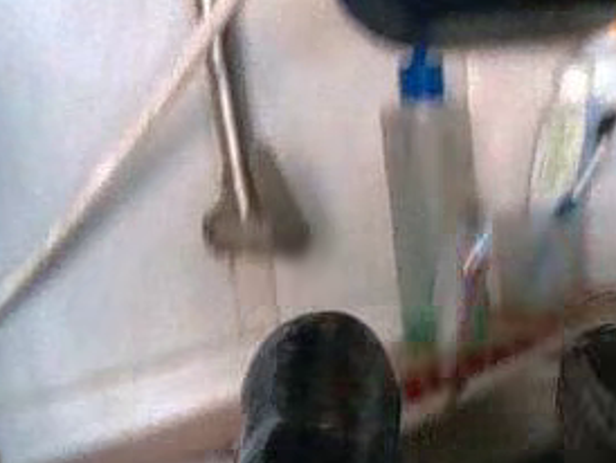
**What depth would a depth sensor at the camera report for point 257,311? Tell me briefly.**
About 22.7 in from the camera.

**What is the distance between the camera and point 129,95? Answer in a sentence.**
Its depth is about 20.8 in.

**Range to point 32,248? Tell me briefly.**
About 19.5 in from the camera.

